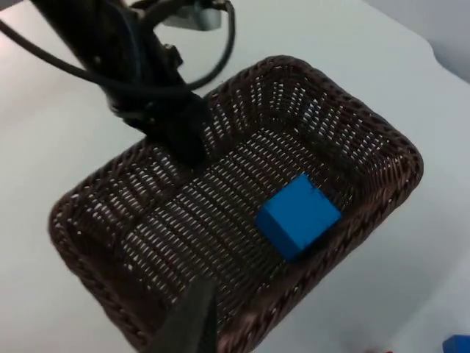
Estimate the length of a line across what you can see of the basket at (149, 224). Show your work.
True size ~ 31.3 cm
Edge pixels: (107, 313), (365, 106)
Size in pixels = sqrt((365 - 107)**2 + (313 - 106)**2) = 331 px
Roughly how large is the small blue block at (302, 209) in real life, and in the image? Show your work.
True size ~ 6.9 cm
Edge pixels: (270, 239), (321, 193)
Size in pixels = sqrt((321 - 270)**2 + (239 - 193)**2) = 69 px
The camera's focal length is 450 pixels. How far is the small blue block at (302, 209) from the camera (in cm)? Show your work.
Depth = focal length * true size / size in pixels = 450 * 6.9 / 69 = 45.0 cm
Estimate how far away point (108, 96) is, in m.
0.350
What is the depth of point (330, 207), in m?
0.424
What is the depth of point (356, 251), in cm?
46.8
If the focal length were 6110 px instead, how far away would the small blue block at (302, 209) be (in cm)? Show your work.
Depth = focal length * true size / size in pixels = 6110 * 6.9 / 69 = 611.0 cm
